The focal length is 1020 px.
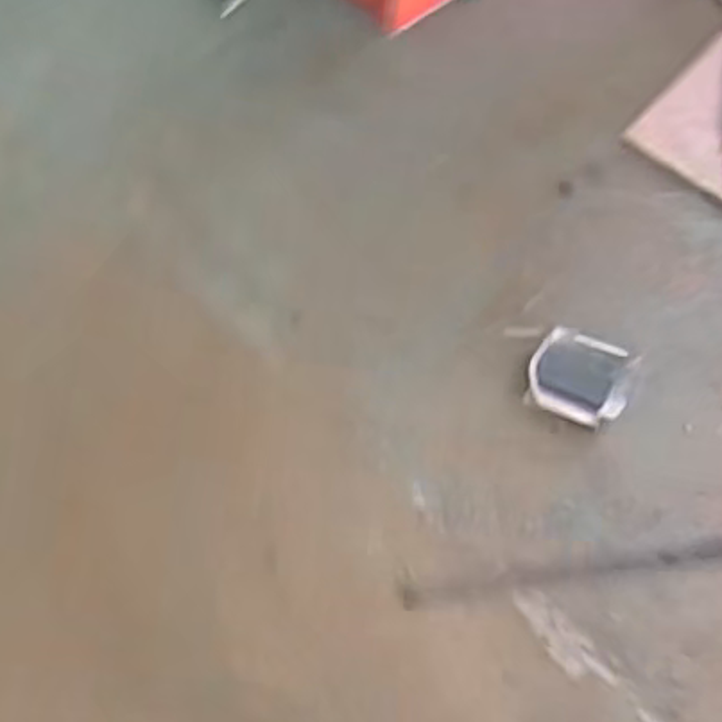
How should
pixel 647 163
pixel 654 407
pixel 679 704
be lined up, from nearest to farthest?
pixel 679 704 → pixel 654 407 → pixel 647 163

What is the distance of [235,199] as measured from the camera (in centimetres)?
177.2

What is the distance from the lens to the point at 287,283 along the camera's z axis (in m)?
1.74

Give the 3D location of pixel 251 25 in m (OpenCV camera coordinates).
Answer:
(-0.216, -0.655, 2.066)

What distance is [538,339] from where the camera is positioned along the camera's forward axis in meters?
1.70

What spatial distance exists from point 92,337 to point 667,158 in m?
1.06

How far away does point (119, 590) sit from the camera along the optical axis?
1.50 meters

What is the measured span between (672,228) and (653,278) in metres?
0.11

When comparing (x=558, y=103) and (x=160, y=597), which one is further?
(x=558, y=103)

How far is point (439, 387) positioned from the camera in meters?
1.66

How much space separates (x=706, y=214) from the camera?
70.18 inches

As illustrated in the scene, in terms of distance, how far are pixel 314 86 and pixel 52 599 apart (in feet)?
3.32

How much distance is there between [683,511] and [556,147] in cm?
71.0

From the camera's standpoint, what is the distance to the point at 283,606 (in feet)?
4.91

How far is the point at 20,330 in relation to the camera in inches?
72.72

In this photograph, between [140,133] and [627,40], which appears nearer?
[140,133]

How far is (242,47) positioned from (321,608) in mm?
1172

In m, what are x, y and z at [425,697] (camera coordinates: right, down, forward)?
(0.092, 0.481, 1.418)

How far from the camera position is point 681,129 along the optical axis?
6.180 feet

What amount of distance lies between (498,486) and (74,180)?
903 millimetres

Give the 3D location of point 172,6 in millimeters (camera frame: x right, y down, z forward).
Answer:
(-371, -693, 2064)

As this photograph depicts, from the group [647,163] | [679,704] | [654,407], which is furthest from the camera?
[647,163]

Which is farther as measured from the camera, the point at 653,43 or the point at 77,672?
the point at 653,43
